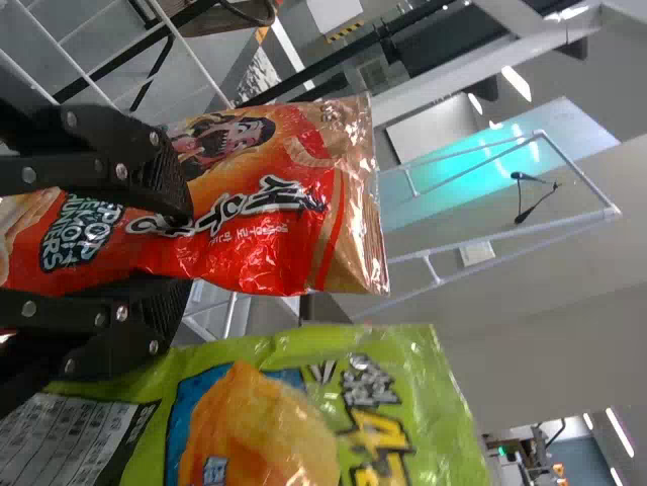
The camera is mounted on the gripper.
**Question:** Estimate how far from the lens the spot at (165, 268) is.
**Answer:** Approx. 0.5 ft

**Question:** How far away from the viewer does the spot at (599, 164) sit?
**Answer:** Approx. 5.0 ft

**Question:** Find the distance between the spot at (427, 299) and the spot at (599, 164).
**Answer:** Approx. 2.8 ft

**Question:** The spot at (427, 299) or the spot at (440, 204), farther from camera?
**Answer:** The spot at (440, 204)

**Question:** What is the distance between the spot at (165, 268) and the spot at (406, 43), measured point to point?
**Answer:** Approx. 5.5 ft

